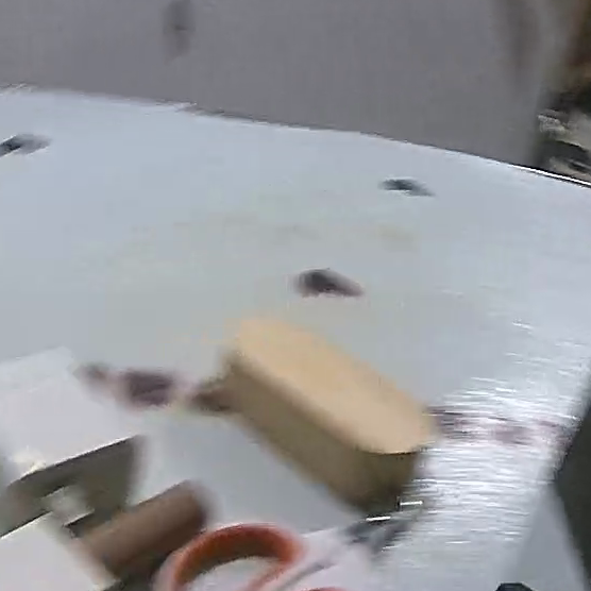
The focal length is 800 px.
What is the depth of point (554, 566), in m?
0.255
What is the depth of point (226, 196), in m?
0.456
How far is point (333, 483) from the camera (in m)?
0.267
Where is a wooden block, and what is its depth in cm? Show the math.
Location: (339, 418)
Opposite edges: (233, 343), (412, 473)
Apparent span = √((412 − 233)² + (473 − 343)²) = 221 px
Actual span ≈ 7.9 cm
Distance = focal length × actual span ÷ apparent span = 800 × 7.9 ÷ 221 = 28.6 cm
